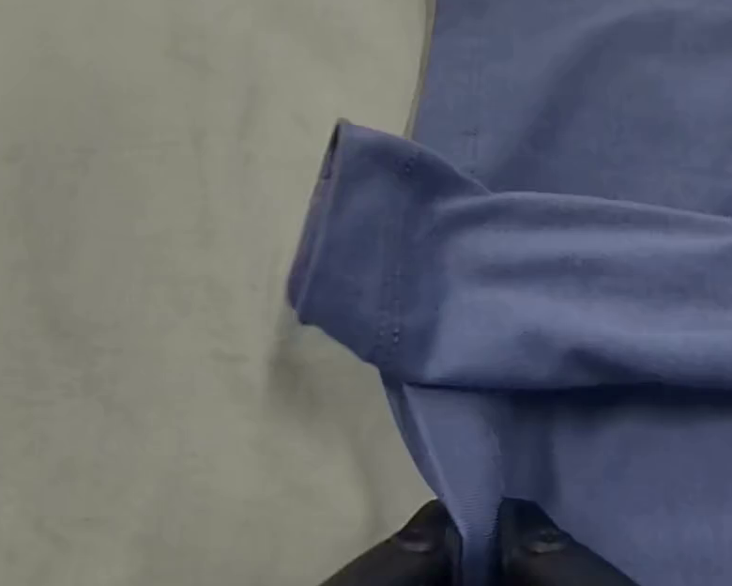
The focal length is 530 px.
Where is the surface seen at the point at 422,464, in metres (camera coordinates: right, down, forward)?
(0.013, 0.042, 0.127)

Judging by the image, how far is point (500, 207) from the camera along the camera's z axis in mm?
141

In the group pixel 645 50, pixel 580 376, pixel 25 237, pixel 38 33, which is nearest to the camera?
pixel 580 376

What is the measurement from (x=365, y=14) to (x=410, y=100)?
6.4 cm

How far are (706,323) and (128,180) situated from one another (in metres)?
0.213

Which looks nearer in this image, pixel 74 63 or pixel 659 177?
pixel 659 177

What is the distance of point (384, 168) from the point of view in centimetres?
14.2

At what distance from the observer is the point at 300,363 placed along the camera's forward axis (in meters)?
0.153

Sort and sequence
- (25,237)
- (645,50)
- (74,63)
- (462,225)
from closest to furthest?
1. (462,225)
2. (645,50)
3. (25,237)
4. (74,63)

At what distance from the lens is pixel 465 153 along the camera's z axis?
6.47 inches

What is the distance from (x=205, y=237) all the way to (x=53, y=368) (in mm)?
75

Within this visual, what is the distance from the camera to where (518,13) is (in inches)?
7.63

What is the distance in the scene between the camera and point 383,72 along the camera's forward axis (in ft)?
0.648

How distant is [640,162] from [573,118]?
2.8 centimetres

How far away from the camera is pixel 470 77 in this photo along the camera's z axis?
18.3 cm

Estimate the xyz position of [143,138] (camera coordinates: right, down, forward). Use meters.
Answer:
(-0.098, -0.064, 0.215)

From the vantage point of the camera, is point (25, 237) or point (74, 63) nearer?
point (25, 237)

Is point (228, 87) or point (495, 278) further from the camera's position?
point (228, 87)

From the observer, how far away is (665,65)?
0.166m

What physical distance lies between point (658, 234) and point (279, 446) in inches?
4.77

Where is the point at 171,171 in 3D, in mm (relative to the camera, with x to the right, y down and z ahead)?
(-78, -46, 201)

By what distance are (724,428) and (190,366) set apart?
15.5 cm

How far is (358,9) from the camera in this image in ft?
0.723
